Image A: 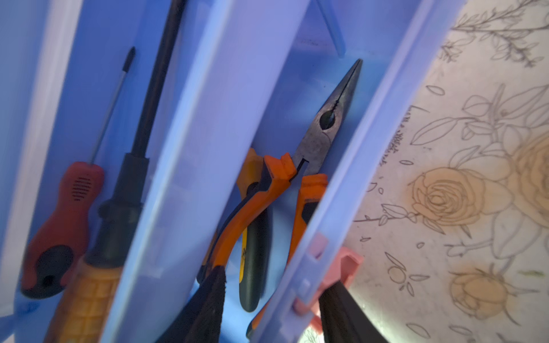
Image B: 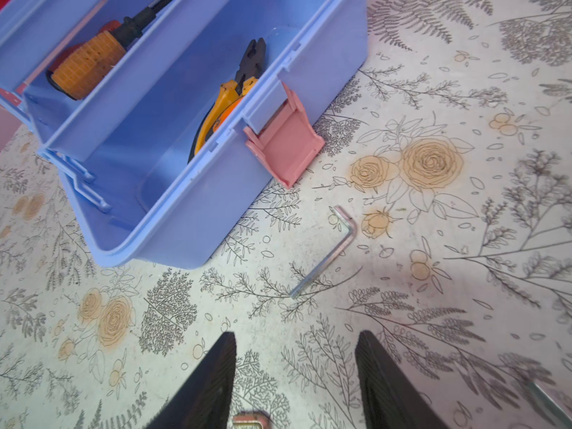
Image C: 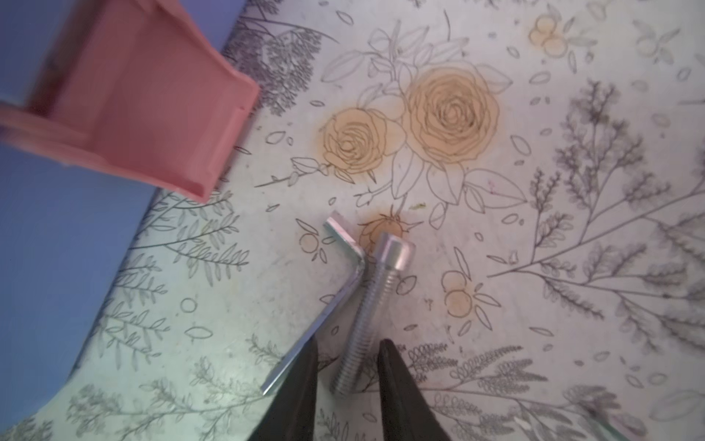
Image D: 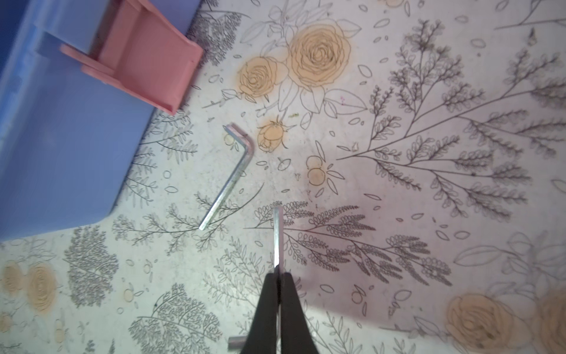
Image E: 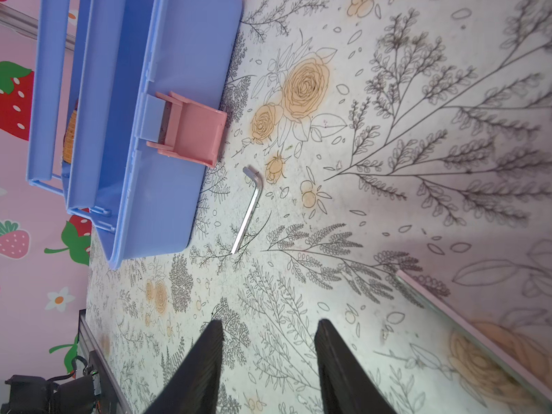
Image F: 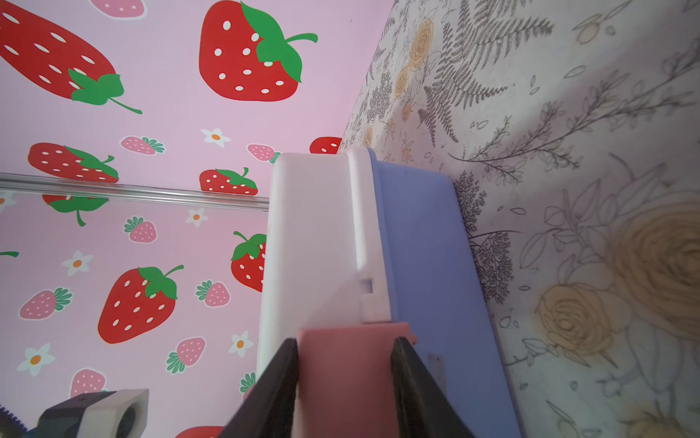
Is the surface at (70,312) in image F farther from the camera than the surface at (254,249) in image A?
yes
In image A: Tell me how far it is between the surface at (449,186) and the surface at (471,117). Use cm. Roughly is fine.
3
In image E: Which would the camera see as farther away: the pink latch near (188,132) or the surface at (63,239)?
surface at (63,239)
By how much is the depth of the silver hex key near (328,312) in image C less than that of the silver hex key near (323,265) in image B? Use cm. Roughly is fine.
7
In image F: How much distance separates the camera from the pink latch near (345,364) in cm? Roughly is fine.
9
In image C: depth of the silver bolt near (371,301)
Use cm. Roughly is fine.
10
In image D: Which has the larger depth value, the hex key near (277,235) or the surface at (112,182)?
surface at (112,182)
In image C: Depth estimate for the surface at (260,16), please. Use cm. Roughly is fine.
11
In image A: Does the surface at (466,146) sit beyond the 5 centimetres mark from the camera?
yes
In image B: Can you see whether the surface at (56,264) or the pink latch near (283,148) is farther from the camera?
surface at (56,264)
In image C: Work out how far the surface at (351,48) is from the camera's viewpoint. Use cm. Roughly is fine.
11
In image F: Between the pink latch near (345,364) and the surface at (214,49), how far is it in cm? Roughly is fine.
49
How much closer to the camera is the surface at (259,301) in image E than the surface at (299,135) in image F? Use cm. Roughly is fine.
41
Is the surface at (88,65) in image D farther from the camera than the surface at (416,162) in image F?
no
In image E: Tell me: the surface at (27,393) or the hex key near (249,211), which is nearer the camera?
hex key near (249,211)
